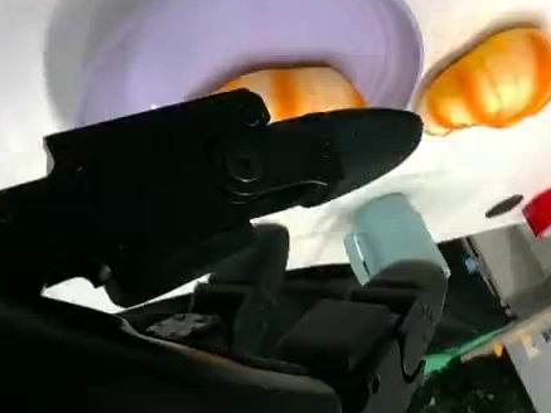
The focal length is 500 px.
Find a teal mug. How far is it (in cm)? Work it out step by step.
Location: (388, 236)
Edges: (351, 266), (426, 229)
Size in the image = √((426 − 351)² + (266 − 229)²) = 84 px
Real size ≈ 8.6 cm
Distance from the camera = focal length × real size / size in the image = 500 × 8.6 / 84 = 51.2 cm
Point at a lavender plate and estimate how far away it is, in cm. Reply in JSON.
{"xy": [201, 35], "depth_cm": 24.0}
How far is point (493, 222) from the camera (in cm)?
74.5
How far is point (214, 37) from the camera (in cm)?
24.4
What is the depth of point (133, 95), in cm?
25.3
